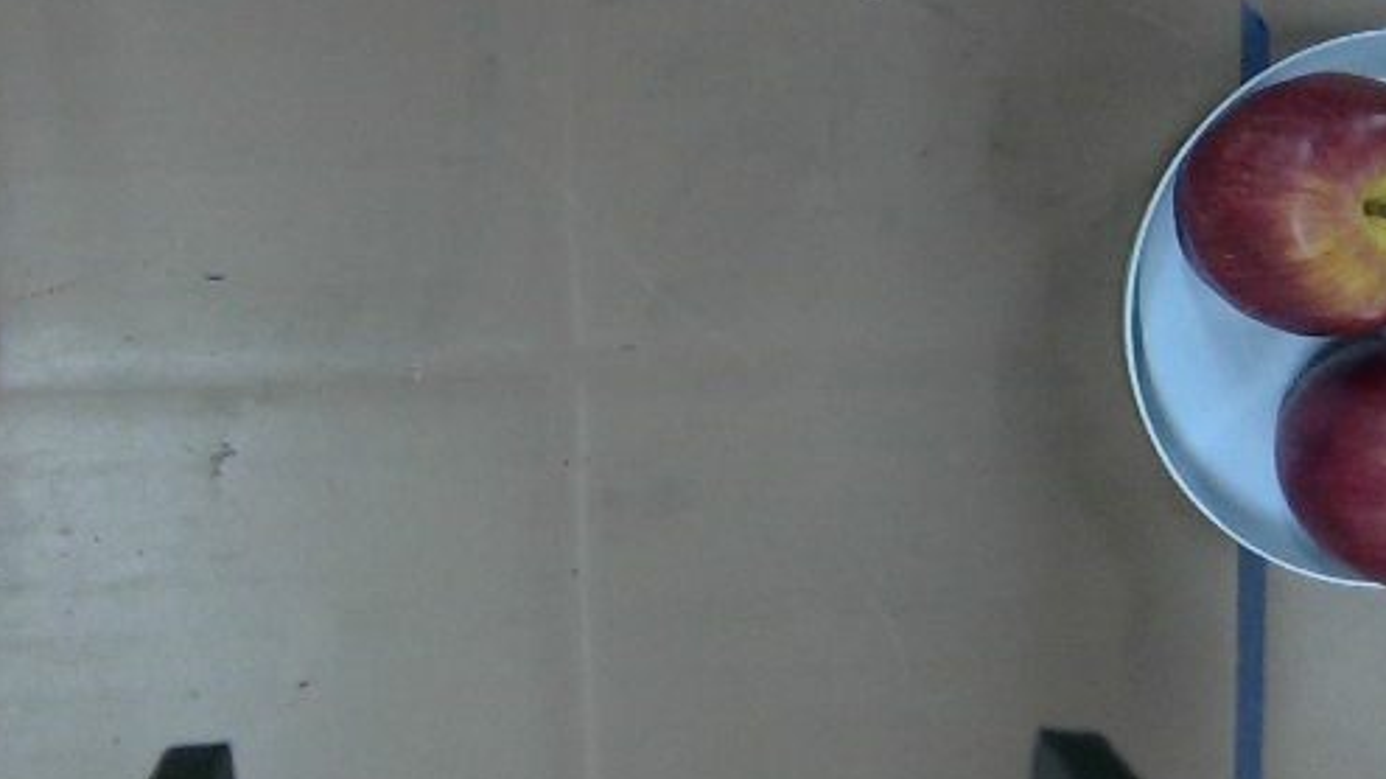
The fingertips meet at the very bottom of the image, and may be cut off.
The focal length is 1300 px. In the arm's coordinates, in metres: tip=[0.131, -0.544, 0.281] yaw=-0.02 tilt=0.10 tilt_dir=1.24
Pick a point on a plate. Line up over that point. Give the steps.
Plate: pixel (1211, 371)
Spot straight below the gripper: (549, 465)
Gap right in the picture ≈ 0.222 m
Gap up in the picture ≈ 0.026 m
Picture right, in the arm's axes = (cos(yaw), sin(yaw)) = (cos(-0.02), sin(-0.02)) = (1.000, -0.020)
Picture up, in the arm's axes = (-sin(yaw), cos(yaw)) = (0.020, 1.000)
Move = gap right × picture right + gap up × picture up = 0.222 × (1.000, -0.020) + 0.026 × (0.020, 1.000) = (0.223, 0.022) m
New position = tip + move = (0.131, -0.544) + (0.223, 0.022) = (0.354, -0.522) m
Distance to move = √(0.223² + 0.022²) = 0.224 m
Already lined up (within 0.02 m)? 0.224 ≥ 0.02, so no
